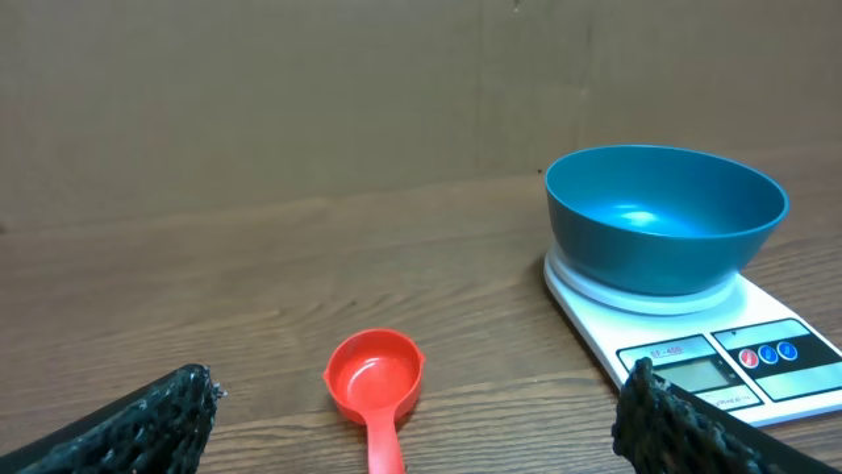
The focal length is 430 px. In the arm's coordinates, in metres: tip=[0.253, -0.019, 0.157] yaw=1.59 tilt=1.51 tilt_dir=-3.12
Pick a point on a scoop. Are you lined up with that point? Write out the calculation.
Scoop: at (375, 364)
Where the gripper would land if lowered vertically: below the picture
Error right in the picture ≈ -0.042 m
Error up in the picture ≈ 0.161 m
Picture right, in the arm's axes = (cos(yaw), sin(yaw)) = (cos(1.59), sin(1.59)) = (-0.019, 1.000)
Picture up, in the arm's axes = (-sin(yaw), cos(yaw)) = (-1.000, -0.019)
Move = error right × picture right + error up × picture up = -0.042 × (-0.019, 1.000) + 0.161 × (-1.000, -0.019) = (-0.160, -0.045) m
New position = tip + move = (0.253, -0.019) + (-0.160, -0.045) = (0.093, -0.064) m
Distance to move = √((-0.160)² + (-0.045)²) = 0.166 m
Lined up (within 0.02 m)? 0.166 ≥ 0.02, so no
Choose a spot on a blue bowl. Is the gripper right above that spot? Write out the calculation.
Blue bowl: at (667, 212)
Where the gripper would land if lowered vertically: below the picture
Error right in the picture ≈ 0.226 m
Error up in the picture ≈ 0.293 m
Picture right, in the arm's axes = (cos(yaw), sin(yaw)) = (cos(1.59), sin(1.59)) = (-0.019, 1.000)
Picture up, in the arm's axes = (-sin(yaw), cos(yaw)) = (-1.000, -0.019)
Move = error right × picture right + error up × picture up = 0.226 × (-0.019, 1.000) + 0.293 × (-1.000, -0.019) = (-0.297, 0.220) m
New position = tip + move = (0.253, -0.019) + (-0.297, 0.220) = (-0.044, 0.201) m
Distance to move = √((-0.297)² + 0.220²) = 0.370 m
Lined up (within 0.02 m)? 0.370 ≥ 0.02, so no
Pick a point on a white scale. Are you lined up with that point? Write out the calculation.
White scale: at (729, 344)
Where the gripper would land if lowered vertically: below the picture
Error right in the picture ≈ 0.207 m
Error up in the picture ≈ 0.153 m
Picture right, in the arm's axes = (cos(yaw), sin(yaw)) = (cos(1.59), sin(1.59)) = (-0.019, 1.000)
Picture up, in the arm's axes = (-sin(yaw), cos(yaw)) = (-1.000, -0.019)
Move = error right × picture right + error up × picture up = 0.207 × (-0.019, 1.000) + 0.153 × (-1.000, -0.019) = (-0.157, 0.204) m
New position = tip + move = (0.253, -0.019) + (-0.157, 0.204) = (0.096, 0.185) m
Distance to move = √((-0.157)² + 0.204²) = 0.257 m
Lined up (within 0.02 m)? 0.257 ≥ 0.02, so no
